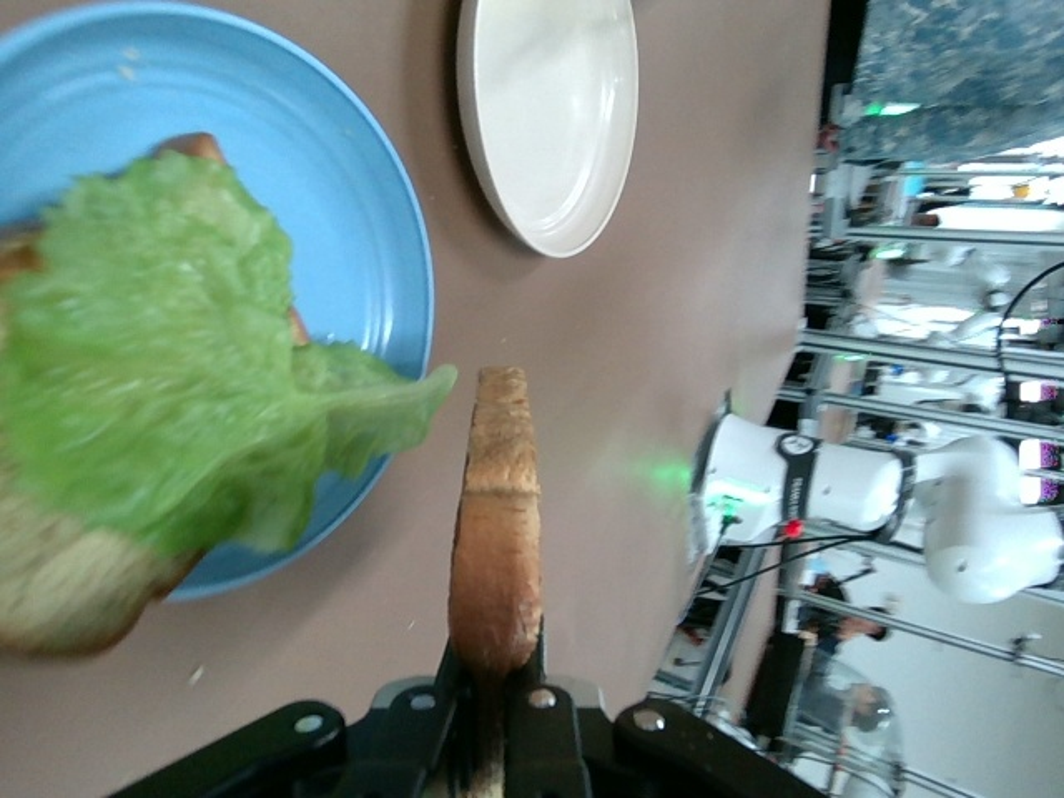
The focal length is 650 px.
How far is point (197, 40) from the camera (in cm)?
21.2
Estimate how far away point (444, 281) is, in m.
0.369
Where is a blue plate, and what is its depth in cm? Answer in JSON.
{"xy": [341, 185], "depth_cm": 28.1}
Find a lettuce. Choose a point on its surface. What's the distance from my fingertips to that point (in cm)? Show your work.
Where the fingertips would meet: at (496, 649), depth ≈ 16.4 cm
Lettuce: at (152, 383), depth ≈ 18.4 cm
Ahead = object depth − fingertip depth = 18.4 − 16.4 = 2.0 cm
Right of the fingertips ≈ -10.0 cm
Down from the fingertips ≈ -6.9 cm
Distance = √(ahead² + right² + down²) = √(2.0² + (-10.0)² + (-6.9)²) = 12.3 cm
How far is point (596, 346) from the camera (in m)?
0.560
